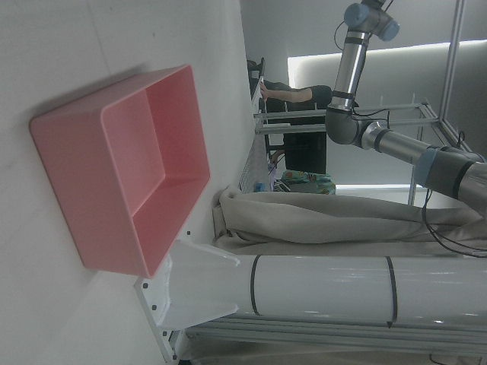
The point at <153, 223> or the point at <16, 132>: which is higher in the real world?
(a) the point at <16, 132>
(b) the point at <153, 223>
(b) the point at <153, 223>
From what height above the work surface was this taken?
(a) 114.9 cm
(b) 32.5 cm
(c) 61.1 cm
(b) 32.5 cm
